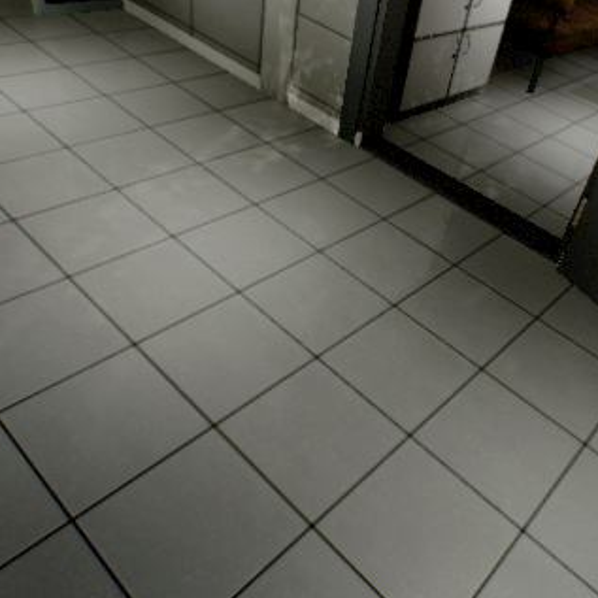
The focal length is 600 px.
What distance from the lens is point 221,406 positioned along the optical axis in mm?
2320

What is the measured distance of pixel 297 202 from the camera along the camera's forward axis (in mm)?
3353

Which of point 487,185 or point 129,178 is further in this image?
point 487,185

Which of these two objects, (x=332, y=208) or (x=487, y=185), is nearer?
(x=332, y=208)

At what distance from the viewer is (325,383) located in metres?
2.43

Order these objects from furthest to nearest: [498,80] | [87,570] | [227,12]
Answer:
[498,80]
[227,12]
[87,570]

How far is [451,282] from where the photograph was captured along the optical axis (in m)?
2.96

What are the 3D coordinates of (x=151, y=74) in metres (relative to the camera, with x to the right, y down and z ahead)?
(-1.02, -1.62, 4.38)

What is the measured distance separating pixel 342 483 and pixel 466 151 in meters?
2.74

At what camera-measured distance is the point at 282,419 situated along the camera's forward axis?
229cm

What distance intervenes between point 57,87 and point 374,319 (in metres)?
2.73

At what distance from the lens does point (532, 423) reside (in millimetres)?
2352

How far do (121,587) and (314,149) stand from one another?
8.84 ft

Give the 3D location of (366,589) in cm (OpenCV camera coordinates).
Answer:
(22, 85, 187)

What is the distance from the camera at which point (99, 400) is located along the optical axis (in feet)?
7.57

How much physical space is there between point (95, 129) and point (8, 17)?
190cm

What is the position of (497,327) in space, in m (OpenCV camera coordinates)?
(0.94, 0.13, 2.75)

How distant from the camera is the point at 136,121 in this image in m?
3.84

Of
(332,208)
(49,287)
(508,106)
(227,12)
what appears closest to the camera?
(49,287)

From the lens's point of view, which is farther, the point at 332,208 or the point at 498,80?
the point at 498,80

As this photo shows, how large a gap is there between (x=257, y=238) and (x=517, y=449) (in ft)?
5.20

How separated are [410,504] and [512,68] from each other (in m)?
4.80

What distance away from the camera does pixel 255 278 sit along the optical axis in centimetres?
286
